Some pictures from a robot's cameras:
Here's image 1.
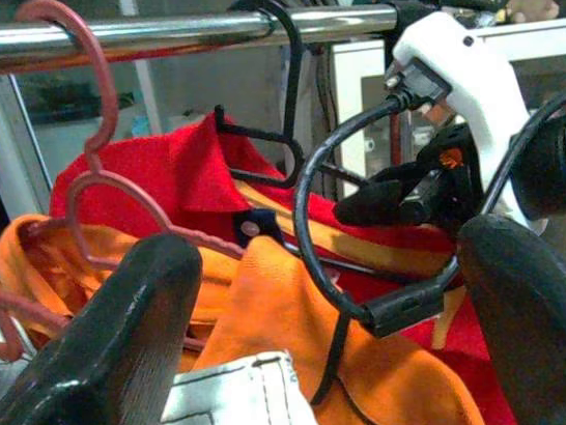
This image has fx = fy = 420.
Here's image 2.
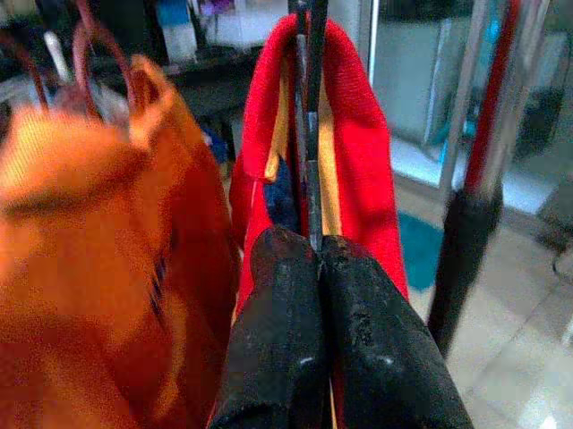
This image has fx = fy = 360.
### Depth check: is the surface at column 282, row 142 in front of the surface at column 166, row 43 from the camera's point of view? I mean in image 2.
Yes.

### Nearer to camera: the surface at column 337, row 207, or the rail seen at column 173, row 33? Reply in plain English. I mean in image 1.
The rail seen at column 173, row 33.

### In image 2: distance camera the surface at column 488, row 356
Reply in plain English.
Roughly 87.4 cm.

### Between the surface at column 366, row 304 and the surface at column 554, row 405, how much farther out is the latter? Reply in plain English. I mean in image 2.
Roughly 71.2 cm.

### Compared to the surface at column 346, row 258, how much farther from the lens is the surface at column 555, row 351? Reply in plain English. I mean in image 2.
That's about 77.7 cm.

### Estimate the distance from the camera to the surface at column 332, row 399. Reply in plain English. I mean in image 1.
18.7 cm from the camera.

